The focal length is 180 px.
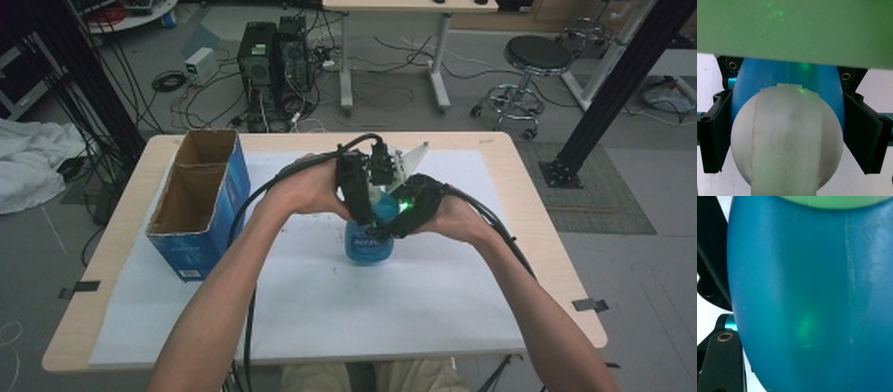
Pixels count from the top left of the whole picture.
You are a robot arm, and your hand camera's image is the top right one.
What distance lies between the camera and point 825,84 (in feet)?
0.265

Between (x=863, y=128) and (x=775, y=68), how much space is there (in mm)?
49

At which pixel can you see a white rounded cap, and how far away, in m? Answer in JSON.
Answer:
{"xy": [787, 143], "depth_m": 0.056}

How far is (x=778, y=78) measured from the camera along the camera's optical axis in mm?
75

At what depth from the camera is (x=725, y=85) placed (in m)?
0.122

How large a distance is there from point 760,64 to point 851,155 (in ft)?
0.774

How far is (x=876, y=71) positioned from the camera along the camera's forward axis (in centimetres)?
27.1

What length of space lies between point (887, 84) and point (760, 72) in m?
0.243

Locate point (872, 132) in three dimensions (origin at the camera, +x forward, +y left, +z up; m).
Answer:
(0.080, -0.032, -0.015)

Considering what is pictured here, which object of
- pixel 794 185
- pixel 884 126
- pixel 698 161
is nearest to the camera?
pixel 794 185

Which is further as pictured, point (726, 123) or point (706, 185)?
point (706, 185)

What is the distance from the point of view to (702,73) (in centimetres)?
26.6

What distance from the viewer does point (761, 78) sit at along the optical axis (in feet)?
0.254

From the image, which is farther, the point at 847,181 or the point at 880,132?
the point at 847,181

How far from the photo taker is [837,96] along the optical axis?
0.285 ft

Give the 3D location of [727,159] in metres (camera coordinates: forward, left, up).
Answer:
(0.266, 0.106, -0.097)

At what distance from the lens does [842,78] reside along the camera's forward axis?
116mm

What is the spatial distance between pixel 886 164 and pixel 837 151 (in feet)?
0.789
